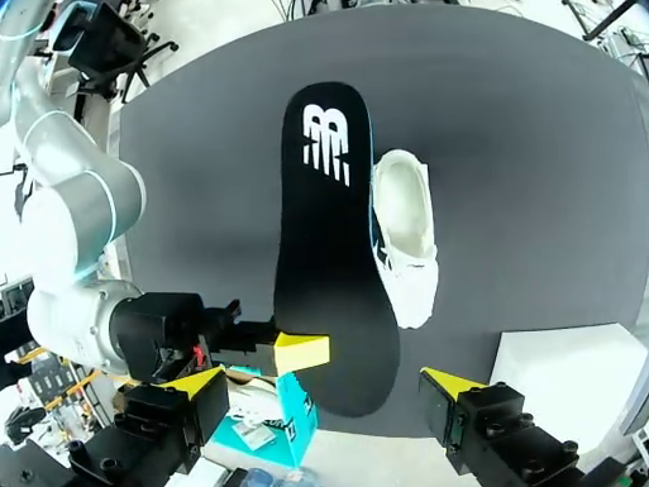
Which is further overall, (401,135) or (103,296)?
(401,135)

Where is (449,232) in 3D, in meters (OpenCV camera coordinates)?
(0.216, -0.024, 0.427)

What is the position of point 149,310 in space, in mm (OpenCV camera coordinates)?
(-137, 49, 172)

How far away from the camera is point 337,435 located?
1549 mm

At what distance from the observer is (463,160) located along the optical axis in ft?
1.308

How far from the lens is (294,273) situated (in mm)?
176

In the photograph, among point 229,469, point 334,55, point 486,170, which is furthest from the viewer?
point 229,469

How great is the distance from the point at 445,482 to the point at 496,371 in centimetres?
206.7

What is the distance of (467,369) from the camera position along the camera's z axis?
450 millimetres

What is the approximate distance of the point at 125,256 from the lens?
0.685 m

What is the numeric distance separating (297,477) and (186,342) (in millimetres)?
2336

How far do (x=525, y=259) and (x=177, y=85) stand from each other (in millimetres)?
882

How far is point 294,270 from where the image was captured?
6.93 inches

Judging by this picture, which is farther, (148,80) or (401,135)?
(148,80)

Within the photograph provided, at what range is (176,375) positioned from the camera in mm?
136

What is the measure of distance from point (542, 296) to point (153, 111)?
102.7cm

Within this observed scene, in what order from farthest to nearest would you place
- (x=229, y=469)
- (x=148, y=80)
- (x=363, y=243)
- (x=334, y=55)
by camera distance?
1. (x=229, y=469)
2. (x=148, y=80)
3. (x=334, y=55)
4. (x=363, y=243)

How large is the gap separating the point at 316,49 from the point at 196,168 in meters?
0.368

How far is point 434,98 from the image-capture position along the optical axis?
1.288 feet

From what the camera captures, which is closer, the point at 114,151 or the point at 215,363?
the point at 215,363

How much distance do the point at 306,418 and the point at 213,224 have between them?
1.578 ft

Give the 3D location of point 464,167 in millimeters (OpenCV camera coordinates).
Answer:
(238, -135, 401)

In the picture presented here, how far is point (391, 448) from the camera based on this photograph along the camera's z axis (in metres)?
1.461
